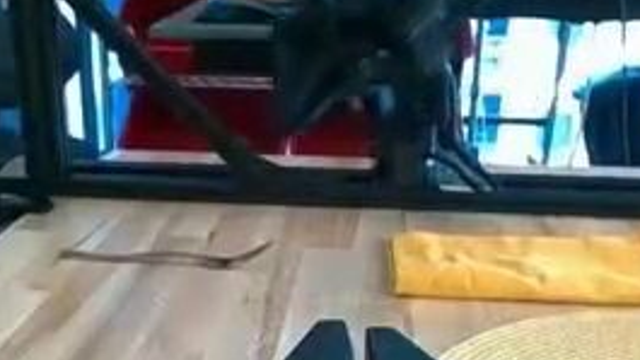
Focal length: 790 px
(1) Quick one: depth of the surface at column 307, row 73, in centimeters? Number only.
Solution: 57.4
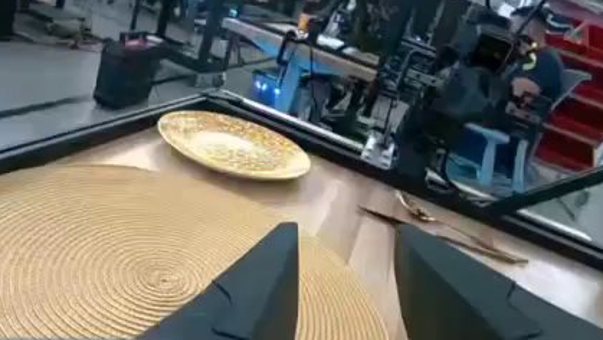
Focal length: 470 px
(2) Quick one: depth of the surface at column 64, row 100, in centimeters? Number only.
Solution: 283.9
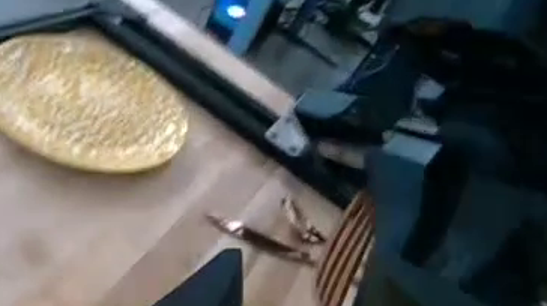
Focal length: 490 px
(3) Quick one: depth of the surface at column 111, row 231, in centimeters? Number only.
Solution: 42.4
